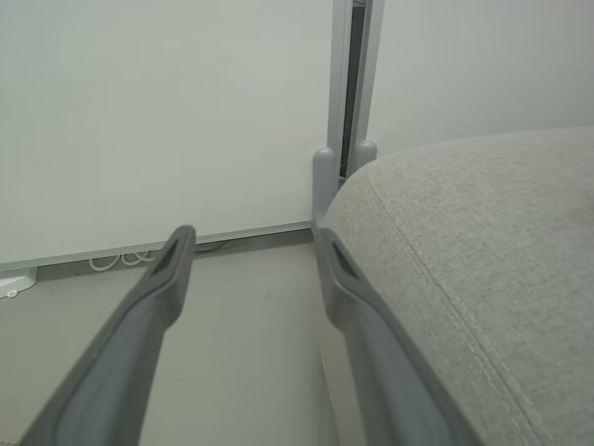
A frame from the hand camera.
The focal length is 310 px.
Prompt: Which one is farther, camera-wise: the surface at (485, 84) or the surface at (439, 144)? Answer in a sentence.
Response: Comparing the surface at (439, 144) and the surface at (485, 84), the more distant object is the surface at (485, 84).

Prompt: Which one is farther, camera-wise: the surface at (557, 260) or the surface at (223, 303)? Answer in a sentence.
Response: Comparing the surface at (223, 303) and the surface at (557, 260), the more distant object is the surface at (223, 303).

Prompt: Which one is farther, camera-wise: the surface at (181, 36) or the surface at (582, 93)? Answer in a sentence.
Response: Comparing the surface at (582, 93) and the surface at (181, 36), the more distant object is the surface at (582, 93).

Prompt: Is the surface at (77, 159) out past 200 mm from the camera?
Response: Yes

Prompt: How far do you reckon the surface at (439, 144) is from the surface at (557, 260) (mm)? Answer in a sentence.
Response: The distance of the surface at (439, 144) from the surface at (557, 260) is about 187 mm.

Prompt: The surface at (181, 36) and the surface at (77, 159): distance (mm)? Answer in a sentence.
Response: The estimated distance from the surface at (77, 159) to the surface at (181, 36) is 266 mm.

